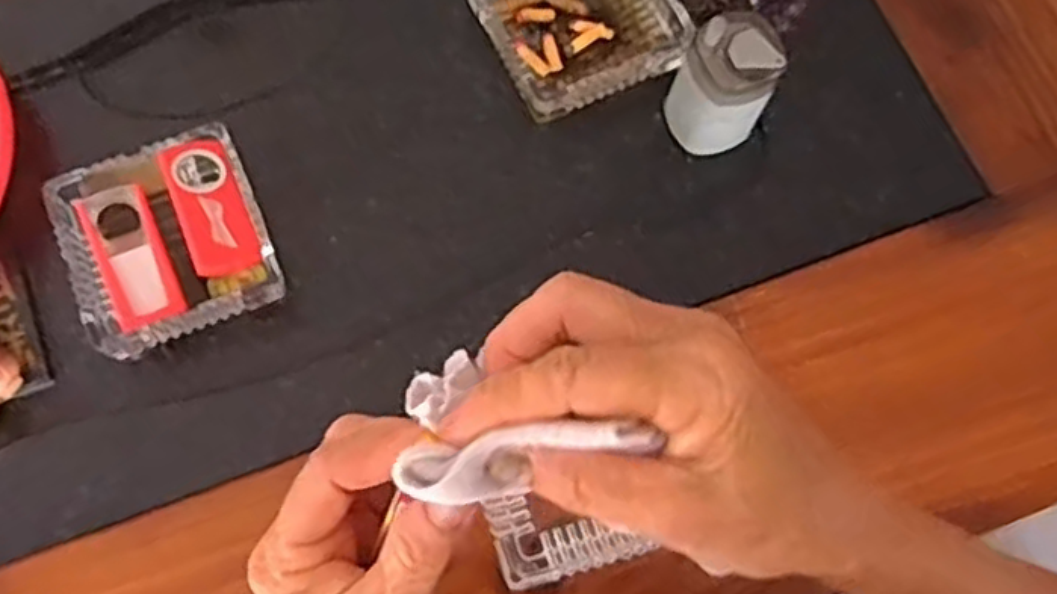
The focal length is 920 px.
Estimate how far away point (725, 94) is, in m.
0.559
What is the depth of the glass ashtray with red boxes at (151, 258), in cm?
58.2
